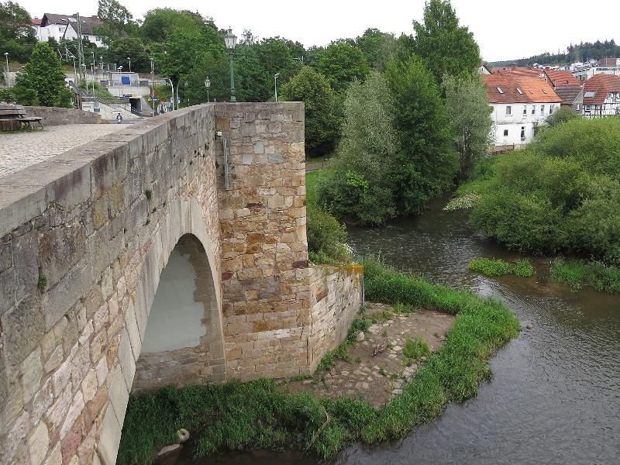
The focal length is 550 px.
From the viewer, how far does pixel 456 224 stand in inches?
1065

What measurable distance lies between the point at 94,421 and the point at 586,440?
1020 cm

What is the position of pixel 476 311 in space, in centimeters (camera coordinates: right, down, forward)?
(475, 227, 1580)

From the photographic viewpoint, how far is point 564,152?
24.6 metres

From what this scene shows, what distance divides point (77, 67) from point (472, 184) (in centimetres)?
4083

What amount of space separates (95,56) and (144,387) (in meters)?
51.7

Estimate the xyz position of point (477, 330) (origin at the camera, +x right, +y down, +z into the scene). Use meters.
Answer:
(4.45, 2.60, 14.65)

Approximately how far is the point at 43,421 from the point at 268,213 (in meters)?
7.89

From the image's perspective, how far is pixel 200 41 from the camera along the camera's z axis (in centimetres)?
5512

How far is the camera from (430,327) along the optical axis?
49.1 ft

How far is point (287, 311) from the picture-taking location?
11359 millimetres

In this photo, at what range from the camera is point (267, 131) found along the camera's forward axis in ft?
34.1

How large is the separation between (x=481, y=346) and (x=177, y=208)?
998 cm

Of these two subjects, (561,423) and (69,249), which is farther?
(561,423)

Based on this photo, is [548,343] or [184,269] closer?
[184,269]

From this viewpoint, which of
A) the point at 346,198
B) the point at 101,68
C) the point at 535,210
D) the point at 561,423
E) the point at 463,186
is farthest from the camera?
the point at 101,68

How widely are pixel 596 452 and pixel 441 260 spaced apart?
11536 mm

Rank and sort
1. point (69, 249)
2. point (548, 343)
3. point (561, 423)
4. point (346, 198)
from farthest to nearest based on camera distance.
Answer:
1. point (346, 198)
2. point (548, 343)
3. point (561, 423)
4. point (69, 249)

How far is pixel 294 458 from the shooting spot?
32.8 ft

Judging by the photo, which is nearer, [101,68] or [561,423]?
[561,423]

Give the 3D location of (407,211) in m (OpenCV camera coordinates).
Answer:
(5.08, -1.11, 28.84)

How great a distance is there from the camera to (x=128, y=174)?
4.45 metres

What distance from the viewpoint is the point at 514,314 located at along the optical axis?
1628 centimetres
